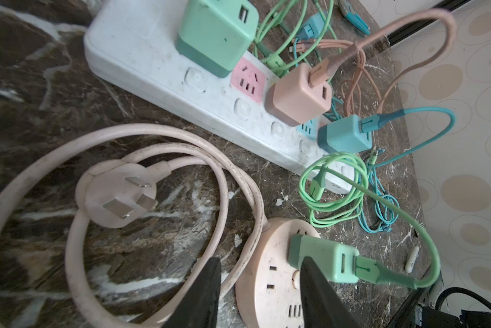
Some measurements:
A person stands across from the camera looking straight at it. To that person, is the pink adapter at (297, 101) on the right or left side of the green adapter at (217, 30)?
Left.
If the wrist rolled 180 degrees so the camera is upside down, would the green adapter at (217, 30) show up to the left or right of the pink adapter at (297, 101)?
Right.
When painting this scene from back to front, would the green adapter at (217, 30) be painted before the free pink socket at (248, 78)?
No.
